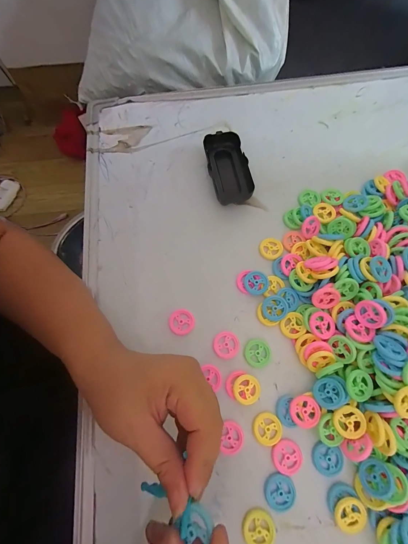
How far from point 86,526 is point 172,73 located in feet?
2.48

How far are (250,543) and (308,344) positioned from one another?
0.19 metres

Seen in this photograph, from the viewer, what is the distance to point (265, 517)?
248 millimetres

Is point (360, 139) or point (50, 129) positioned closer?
point (360, 139)

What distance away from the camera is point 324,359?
273mm

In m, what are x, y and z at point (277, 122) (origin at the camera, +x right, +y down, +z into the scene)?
(0.116, -0.235, 0.399)

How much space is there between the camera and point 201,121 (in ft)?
1.34

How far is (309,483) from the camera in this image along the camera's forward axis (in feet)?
0.84

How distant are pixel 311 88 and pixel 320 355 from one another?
0.43 metres

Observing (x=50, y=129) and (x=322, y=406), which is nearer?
(x=322, y=406)

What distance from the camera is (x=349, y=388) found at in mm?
255

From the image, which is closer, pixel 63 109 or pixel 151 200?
pixel 151 200

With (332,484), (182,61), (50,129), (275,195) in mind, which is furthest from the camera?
(50,129)

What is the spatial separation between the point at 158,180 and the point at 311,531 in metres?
0.43

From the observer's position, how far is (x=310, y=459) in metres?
0.26

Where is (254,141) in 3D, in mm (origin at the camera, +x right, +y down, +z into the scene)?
(76, -196, 383)

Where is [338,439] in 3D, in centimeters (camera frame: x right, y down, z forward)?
(13.5, 16.7, 25.5)

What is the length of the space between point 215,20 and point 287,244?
1.830ft

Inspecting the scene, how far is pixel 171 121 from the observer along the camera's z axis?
0.41 meters

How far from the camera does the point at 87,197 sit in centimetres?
37.1

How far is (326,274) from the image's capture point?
291 millimetres

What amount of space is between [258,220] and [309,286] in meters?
0.12

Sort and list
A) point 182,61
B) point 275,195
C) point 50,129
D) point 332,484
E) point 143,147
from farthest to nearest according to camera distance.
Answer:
point 50,129 → point 182,61 → point 143,147 → point 275,195 → point 332,484
